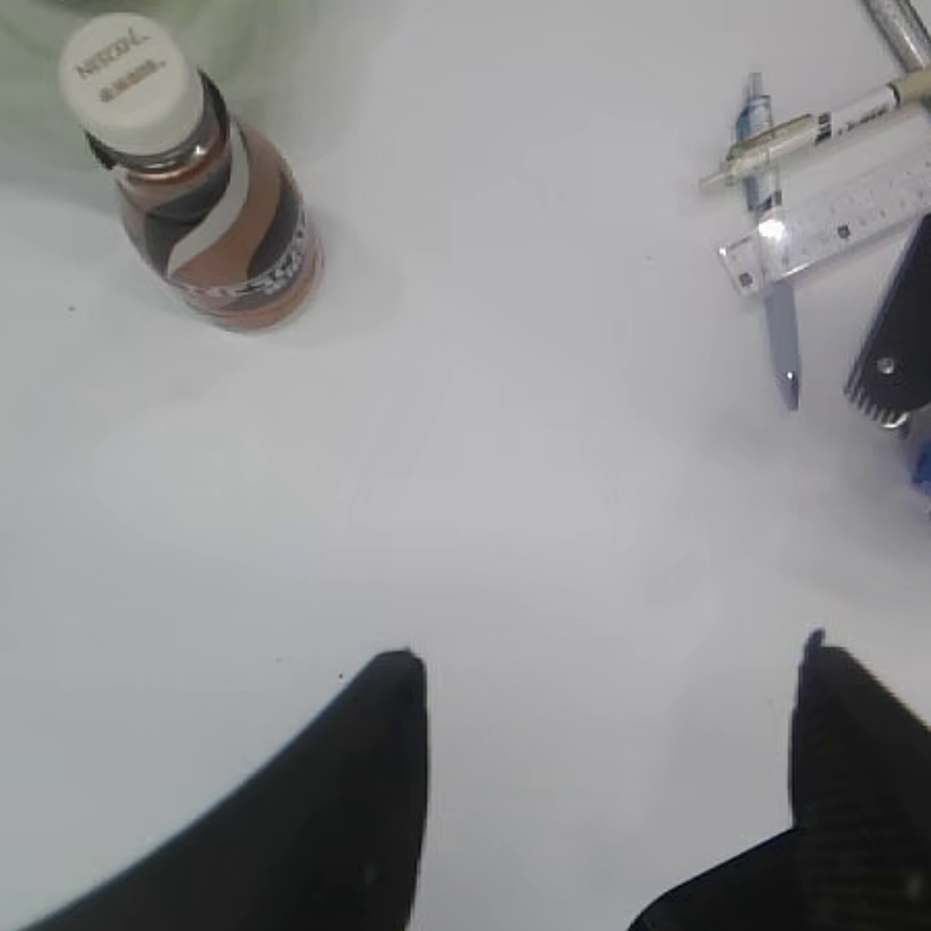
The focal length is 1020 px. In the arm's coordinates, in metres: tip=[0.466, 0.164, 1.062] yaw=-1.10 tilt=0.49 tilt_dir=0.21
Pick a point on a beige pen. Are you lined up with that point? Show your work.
Beige pen: pixel (764, 150)
Where the gripper would land: (502, 607)
Error right in the image ≈ 0.106 m
Error up in the image ≈ 0.193 m
Image right, in the arm's axes = (cos(yaw), sin(yaw)) = (cos(-1.10), sin(-1.10)) = (0.454, -0.891)
Image up, in the arm's axes = (-sin(yaw), cos(yaw)) = (0.891, 0.454)
Move = error right · image right + error up · image up = 0.106 · (0.454, -0.891) + 0.193 · (0.891, 0.454) = (0.220, -0.007) m
New position = tip + move = (0.466, 0.164) + (0.220, -0.007) = (0.686, 0.157) m
Length of the move = √(0.220² + (-0.007)²) = 0.220 m
Lined up (within 0.02 m)? 0.220 ≥ 0.02, so no
